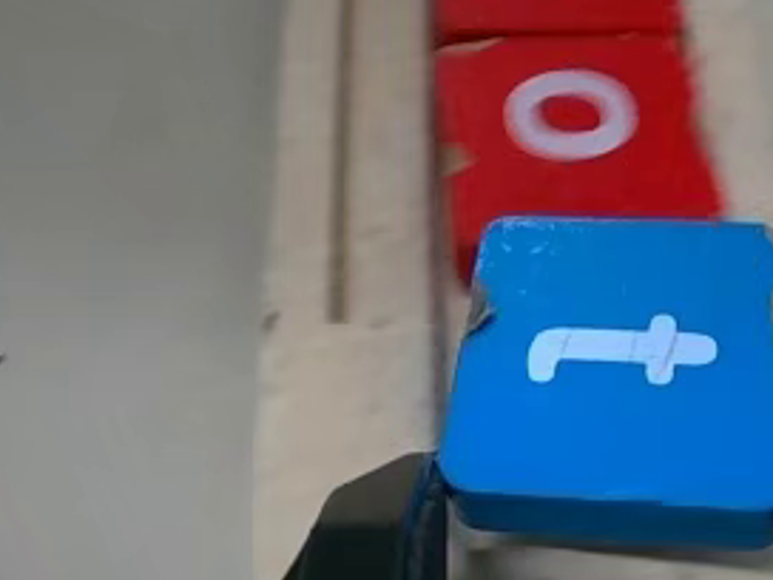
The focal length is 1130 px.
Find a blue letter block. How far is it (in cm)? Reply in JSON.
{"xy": [623, 376], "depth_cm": 9.6}
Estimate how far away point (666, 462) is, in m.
0.091
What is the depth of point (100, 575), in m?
0.109
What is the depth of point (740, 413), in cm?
9.3
